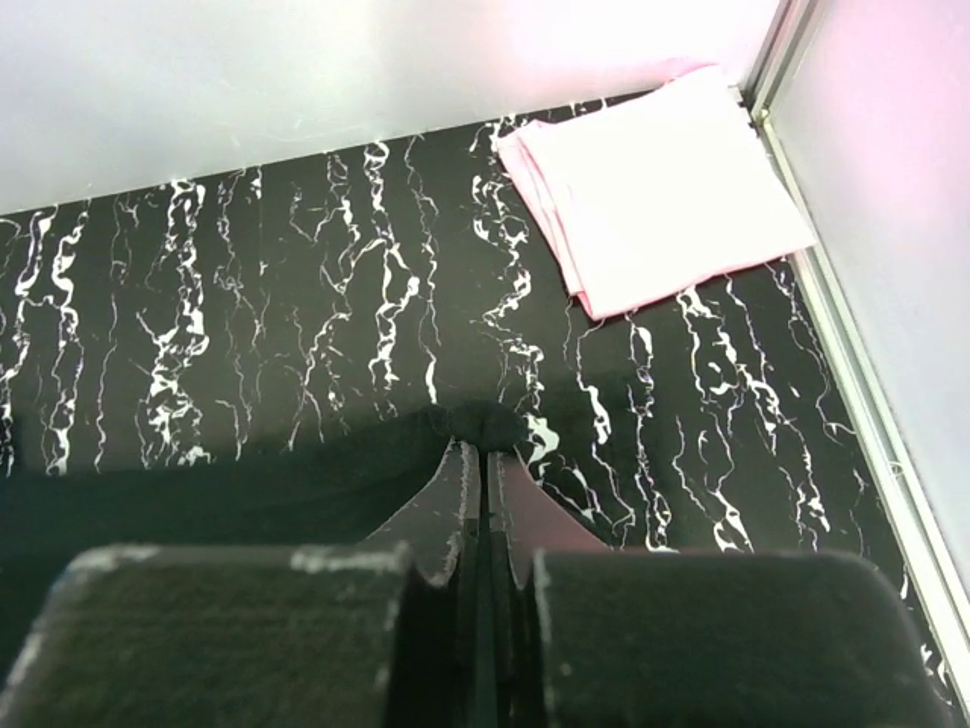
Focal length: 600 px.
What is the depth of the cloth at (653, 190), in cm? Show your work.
Physical span ≈ 22.7 cm
Opposite edges: (542, 230), (763, 151)
Span in pixels = √((763 − 542)² + (230 − 151)²) = 235 px
Distance = focal length × physical span / span in pixels = 600 × 22.7 / 235 = 58.0 cm
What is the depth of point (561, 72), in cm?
59.6
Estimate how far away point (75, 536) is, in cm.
52.2
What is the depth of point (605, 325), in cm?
54.6
